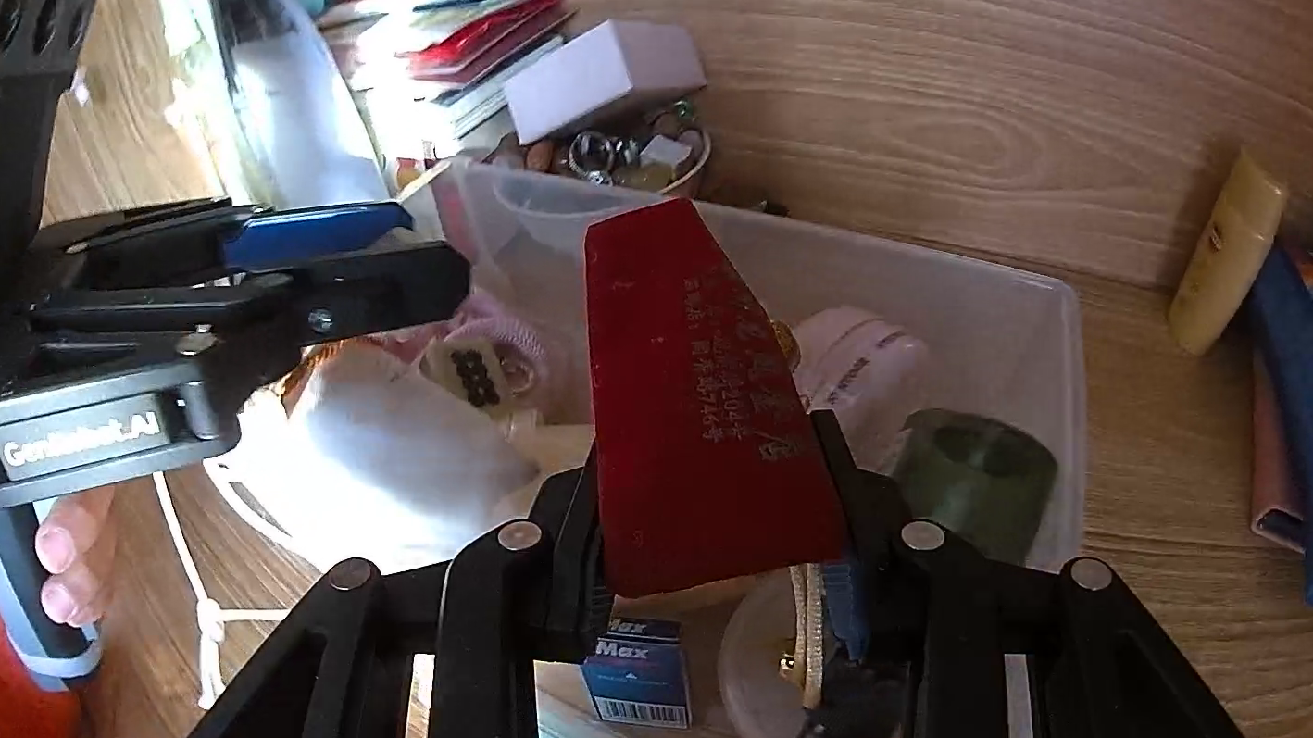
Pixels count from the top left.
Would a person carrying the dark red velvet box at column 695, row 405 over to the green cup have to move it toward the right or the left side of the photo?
Right
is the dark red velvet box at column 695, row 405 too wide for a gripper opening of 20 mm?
Yep
